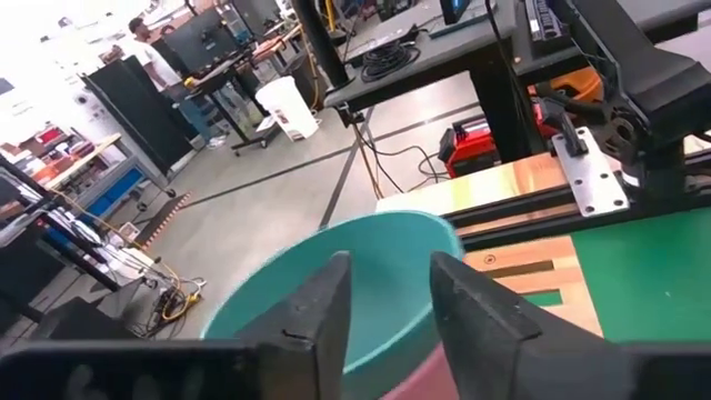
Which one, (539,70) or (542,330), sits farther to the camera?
(539,70)

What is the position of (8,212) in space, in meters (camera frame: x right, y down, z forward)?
(-2.728, 0.073, 2.775)

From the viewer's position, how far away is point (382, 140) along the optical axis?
2.866 m

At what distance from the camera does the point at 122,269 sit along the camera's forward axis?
9.520 feet

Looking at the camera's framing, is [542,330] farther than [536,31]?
No

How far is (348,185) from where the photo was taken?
105.11 inches

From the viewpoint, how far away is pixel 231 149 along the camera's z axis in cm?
480.1

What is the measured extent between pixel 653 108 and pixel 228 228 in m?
3.128

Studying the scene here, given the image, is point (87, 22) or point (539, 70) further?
point (87, 22)

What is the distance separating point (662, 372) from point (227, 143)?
5.446 metres

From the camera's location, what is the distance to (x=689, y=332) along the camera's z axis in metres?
0.318

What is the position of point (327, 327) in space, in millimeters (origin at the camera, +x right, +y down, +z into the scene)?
(-6, 23, 67)

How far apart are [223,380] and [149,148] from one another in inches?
219.72

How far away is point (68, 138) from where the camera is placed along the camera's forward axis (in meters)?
4.226

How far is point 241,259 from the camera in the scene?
8.535 ft

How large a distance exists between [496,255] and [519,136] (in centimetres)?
62.5

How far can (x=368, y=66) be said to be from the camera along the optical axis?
90.8 centimetres
